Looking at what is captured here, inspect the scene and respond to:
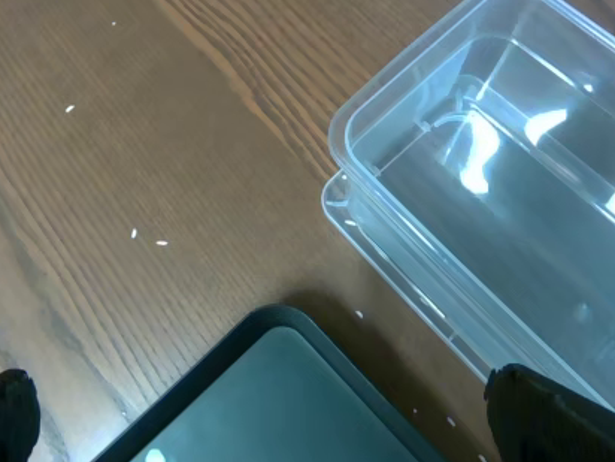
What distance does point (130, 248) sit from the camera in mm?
322

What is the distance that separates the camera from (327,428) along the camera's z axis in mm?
290

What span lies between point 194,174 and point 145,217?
0.046 metres

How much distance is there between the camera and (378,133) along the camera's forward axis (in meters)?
0.280

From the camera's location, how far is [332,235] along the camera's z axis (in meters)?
0.323

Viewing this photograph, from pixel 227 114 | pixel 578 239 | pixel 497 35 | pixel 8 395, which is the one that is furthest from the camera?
pixel 227 114

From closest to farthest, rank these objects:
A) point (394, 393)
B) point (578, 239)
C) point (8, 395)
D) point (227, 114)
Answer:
point (8, 395)
point (394, 393)
point (578, 239)
point (227, 114)

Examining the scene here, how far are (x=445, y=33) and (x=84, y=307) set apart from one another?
0.889 feet

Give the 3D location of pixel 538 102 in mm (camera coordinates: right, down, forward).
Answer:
(136, -76, 300)

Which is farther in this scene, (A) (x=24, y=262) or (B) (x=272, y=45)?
(B) (x=272, y=45)

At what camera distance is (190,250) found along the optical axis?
321mm

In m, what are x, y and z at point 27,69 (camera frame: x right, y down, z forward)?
(-0.222, -0.128, 0.360)

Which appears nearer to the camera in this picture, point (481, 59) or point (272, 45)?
point (481, 59)

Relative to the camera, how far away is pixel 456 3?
0.368 m

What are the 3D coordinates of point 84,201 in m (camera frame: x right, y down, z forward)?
(-0.159, -0.021, 0.331)

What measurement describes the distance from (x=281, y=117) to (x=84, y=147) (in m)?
0.147

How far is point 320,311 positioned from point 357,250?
46mm

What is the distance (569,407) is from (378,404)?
0.230m

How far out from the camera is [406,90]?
0.259m

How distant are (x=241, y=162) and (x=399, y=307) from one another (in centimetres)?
14.3

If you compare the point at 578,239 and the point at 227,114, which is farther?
the point at 227,114

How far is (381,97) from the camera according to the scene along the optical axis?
23.9 cm

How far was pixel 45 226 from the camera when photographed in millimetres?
326
